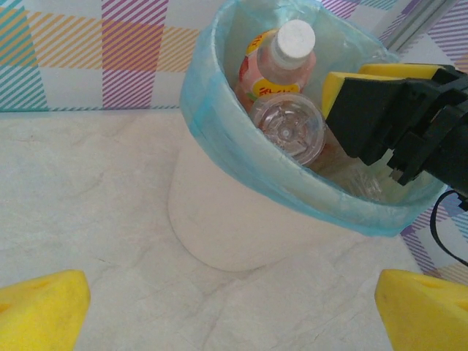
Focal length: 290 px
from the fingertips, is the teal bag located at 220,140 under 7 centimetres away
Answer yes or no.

No

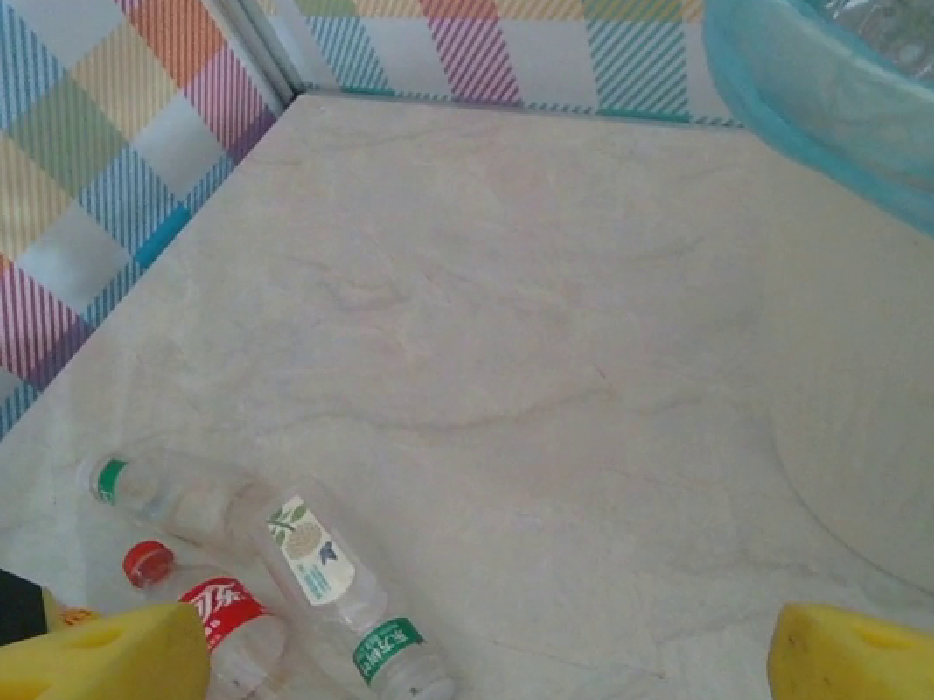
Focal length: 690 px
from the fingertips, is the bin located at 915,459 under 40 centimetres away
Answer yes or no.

Yes

